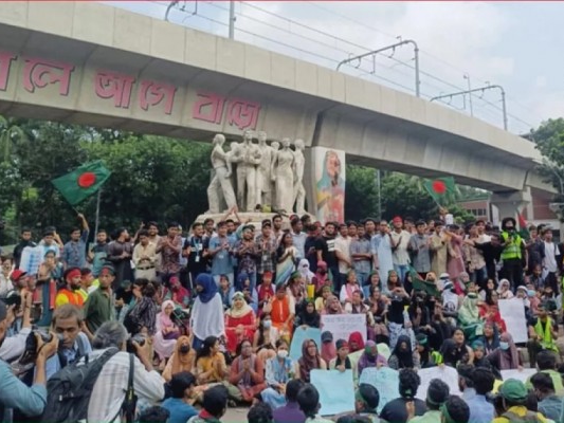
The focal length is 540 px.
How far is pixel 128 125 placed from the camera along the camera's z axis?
13007 mm

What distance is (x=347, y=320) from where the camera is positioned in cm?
704

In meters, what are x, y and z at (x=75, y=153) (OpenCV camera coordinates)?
(-9.05, -2.54, 24.34)

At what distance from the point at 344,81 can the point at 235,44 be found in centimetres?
379

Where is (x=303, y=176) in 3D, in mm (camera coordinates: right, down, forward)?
(615, -1022, 15539)

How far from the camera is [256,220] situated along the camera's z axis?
11603mm

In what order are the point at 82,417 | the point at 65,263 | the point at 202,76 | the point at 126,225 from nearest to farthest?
1. the point at 82,417
2. the point at 65,263
3. the point at 202,76
4. the point at 126,225

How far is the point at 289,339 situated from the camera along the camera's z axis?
7156 mm

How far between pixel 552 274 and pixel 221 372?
6894mm

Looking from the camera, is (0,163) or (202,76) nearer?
(202,76)

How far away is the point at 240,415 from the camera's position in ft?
19.3

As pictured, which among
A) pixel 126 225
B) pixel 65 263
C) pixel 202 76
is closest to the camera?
pixel 65 263

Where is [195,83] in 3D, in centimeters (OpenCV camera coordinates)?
(-211, -314, 1331)

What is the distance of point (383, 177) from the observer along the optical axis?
3716 cm

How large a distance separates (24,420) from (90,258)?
6322 mm

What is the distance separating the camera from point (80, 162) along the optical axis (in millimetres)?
24297

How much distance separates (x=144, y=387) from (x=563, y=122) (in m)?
34.7

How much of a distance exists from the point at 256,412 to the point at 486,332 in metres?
5.25

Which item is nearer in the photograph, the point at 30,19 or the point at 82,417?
the point at 82,417

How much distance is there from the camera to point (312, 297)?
803cm

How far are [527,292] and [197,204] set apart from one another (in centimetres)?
1973

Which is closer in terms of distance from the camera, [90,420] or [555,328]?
[90,420]

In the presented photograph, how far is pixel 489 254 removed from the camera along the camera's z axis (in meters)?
9.61
